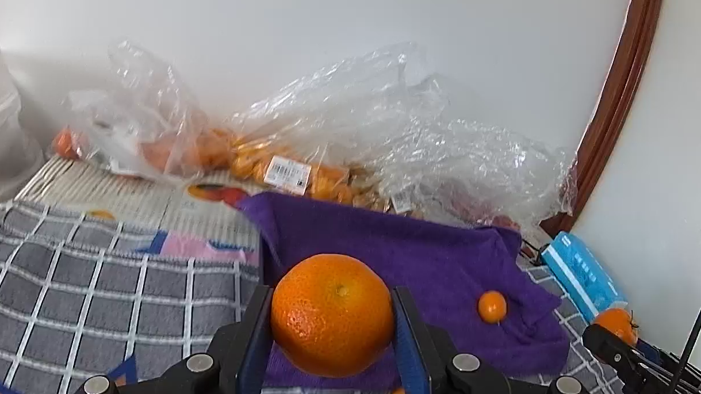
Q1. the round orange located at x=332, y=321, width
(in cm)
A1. Probably around 3.7 centimeters.

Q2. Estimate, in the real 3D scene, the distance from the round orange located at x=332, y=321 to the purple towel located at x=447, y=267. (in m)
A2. Estimated: 0.355 meters.

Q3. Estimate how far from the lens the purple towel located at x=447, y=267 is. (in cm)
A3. 41.8 centimeters.

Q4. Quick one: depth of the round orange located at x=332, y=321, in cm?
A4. Roughly 9.6 centimeters.

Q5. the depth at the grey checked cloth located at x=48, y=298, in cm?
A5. Roughly 20.3 centimeters.

